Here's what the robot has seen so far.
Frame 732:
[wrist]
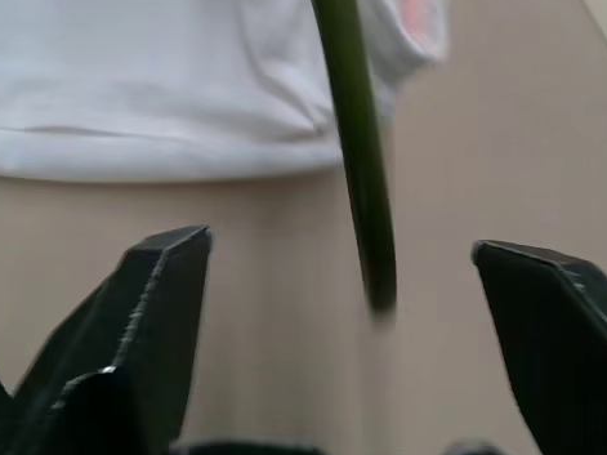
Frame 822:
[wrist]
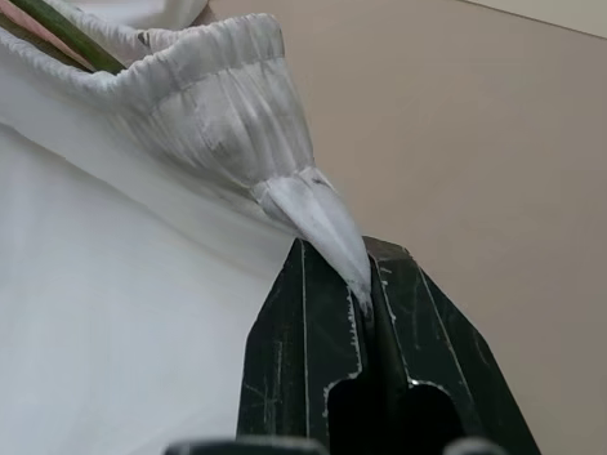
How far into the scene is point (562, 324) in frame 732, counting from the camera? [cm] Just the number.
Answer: 7.1
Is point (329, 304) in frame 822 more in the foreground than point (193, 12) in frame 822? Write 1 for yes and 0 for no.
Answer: 1
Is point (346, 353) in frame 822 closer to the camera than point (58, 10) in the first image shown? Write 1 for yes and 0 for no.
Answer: 1
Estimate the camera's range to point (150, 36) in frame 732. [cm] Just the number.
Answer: 22.4
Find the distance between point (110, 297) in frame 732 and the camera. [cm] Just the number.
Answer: 6.7
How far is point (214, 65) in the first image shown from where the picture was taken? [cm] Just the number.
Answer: 22.8
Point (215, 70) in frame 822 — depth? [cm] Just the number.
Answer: 7.9
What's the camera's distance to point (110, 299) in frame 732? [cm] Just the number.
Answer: 6.6
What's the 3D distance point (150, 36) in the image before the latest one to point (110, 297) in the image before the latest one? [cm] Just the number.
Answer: 18.8
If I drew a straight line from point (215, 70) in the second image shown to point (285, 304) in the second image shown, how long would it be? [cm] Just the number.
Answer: 3.8
